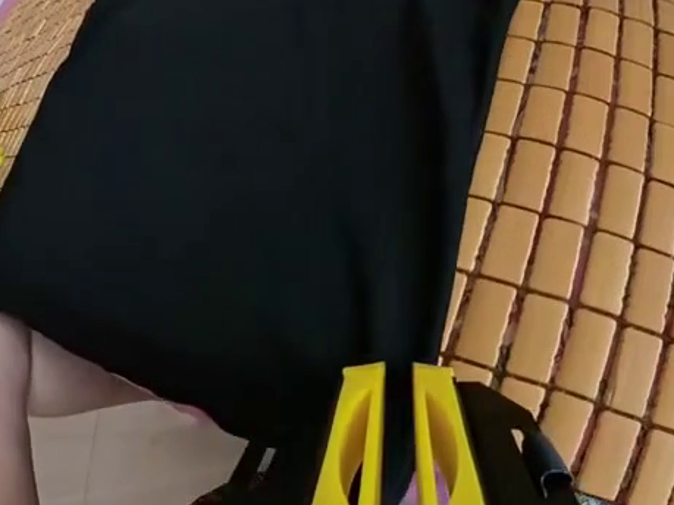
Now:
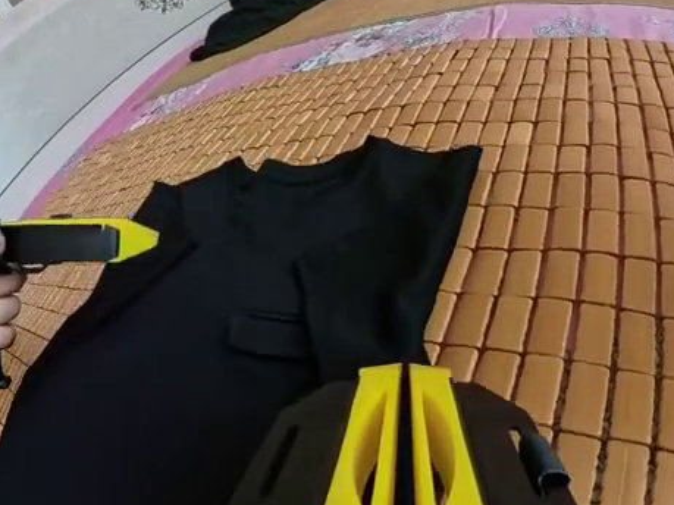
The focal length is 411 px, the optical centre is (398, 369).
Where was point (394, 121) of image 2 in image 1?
out of view
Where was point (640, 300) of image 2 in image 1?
out of view
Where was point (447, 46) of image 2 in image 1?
out of view
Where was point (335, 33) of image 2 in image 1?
out of view
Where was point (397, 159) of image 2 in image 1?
out of view
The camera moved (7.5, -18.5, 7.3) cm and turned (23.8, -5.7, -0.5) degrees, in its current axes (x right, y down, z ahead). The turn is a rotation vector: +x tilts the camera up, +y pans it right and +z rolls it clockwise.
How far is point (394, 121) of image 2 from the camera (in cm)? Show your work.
In image 1: out of view, so can't triangulate
Depth ≈ 35.8 cm
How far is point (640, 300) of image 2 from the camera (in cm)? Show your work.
In image 1: out of view, so can't triangulate
Depth ≈ 19.7 cm
